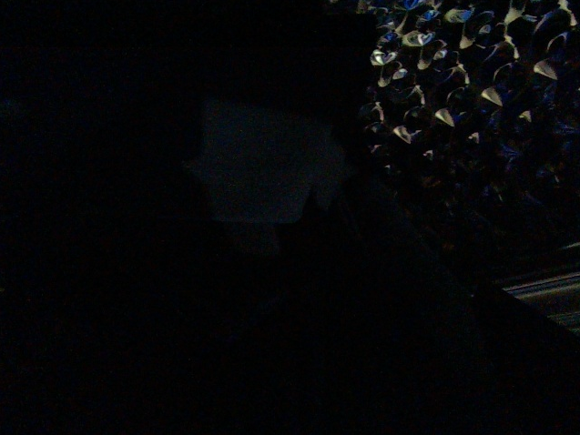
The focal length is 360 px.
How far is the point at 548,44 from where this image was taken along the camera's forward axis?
0.225 meters

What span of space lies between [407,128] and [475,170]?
0.057m

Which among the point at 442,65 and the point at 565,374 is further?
the point at 442,65

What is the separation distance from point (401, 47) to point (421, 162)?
0.311 ft

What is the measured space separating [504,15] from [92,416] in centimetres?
30.6

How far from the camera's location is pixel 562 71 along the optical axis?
21.9 cm

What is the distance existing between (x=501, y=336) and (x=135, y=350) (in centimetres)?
8.5

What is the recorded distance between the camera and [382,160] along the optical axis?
0.880 ft

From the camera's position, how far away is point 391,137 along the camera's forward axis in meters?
0.269

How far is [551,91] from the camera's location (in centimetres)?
22.0

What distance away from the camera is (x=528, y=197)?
8.70 inches

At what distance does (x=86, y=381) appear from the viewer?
0.064m

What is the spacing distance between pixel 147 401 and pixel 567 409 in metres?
0.090

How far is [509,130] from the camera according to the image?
0.229m

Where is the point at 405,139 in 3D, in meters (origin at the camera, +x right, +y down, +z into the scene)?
(0.084, -0.056, 0.263)

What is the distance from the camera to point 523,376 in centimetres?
8.0

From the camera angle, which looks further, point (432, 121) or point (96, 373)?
point (432, 121)

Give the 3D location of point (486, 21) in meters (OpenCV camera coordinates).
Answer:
(0.135, -0.134, 0.249)

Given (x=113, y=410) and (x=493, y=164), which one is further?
(x=493, y=164)

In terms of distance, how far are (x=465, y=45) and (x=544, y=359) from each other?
24.3cm

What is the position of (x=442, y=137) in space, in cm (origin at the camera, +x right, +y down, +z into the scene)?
(10.5, -5.5, 25.0)
